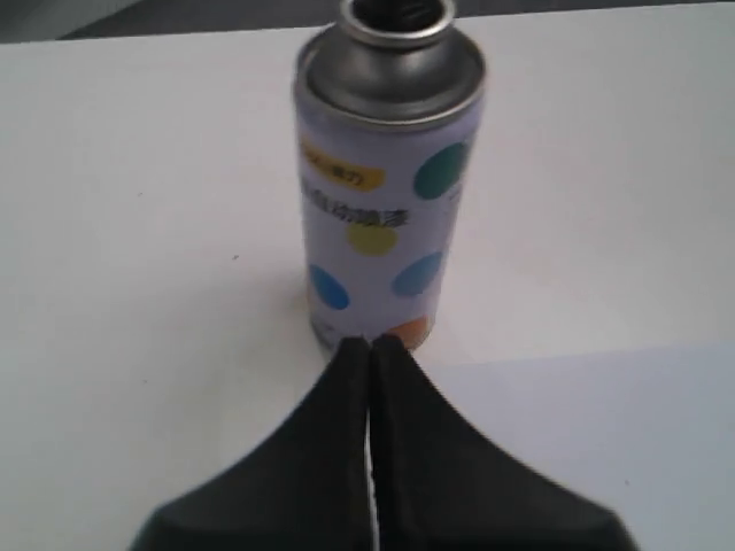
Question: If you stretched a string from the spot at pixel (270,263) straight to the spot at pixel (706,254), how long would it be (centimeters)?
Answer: Around 22.5 cm

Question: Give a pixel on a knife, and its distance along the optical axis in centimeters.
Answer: I can't find the knife in this picture.

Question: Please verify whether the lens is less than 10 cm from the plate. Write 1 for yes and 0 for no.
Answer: I can't find the plate in this picture.

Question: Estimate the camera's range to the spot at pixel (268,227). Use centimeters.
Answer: Around 30.1 cm

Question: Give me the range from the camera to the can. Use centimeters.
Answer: Around 16.5 cm

